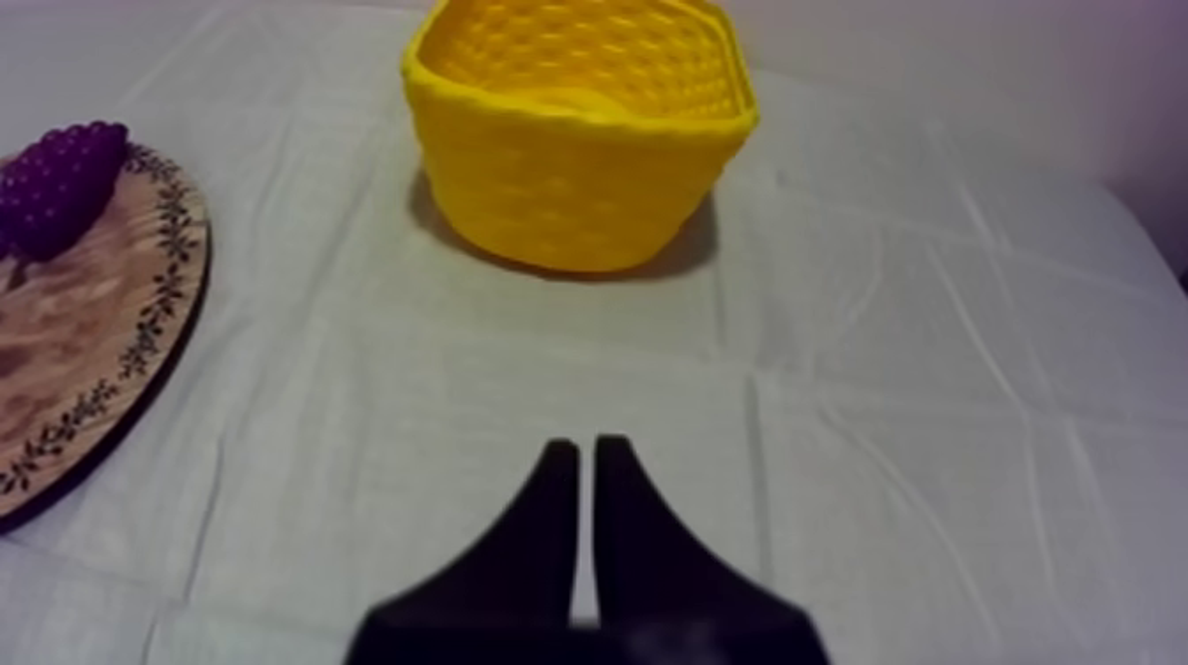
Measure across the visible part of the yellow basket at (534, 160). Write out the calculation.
Physical size ≈ 15.8 cm
Opposite edges: (419, 136), (746, 136)
Size in the image = 746 - 419 = 327 px
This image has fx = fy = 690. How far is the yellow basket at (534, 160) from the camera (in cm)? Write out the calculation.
Distance = focal length · physical size / size in the image = 690 · 15.8 / 327 = 33.3 cm
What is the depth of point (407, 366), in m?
0.315
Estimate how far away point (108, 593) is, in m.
0.208
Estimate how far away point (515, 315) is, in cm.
35.0
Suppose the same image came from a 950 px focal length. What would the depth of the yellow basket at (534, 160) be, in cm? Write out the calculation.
Distance = focal length · physical size / size in the image = 950 · 15.8 / 327 = 45.9 cm
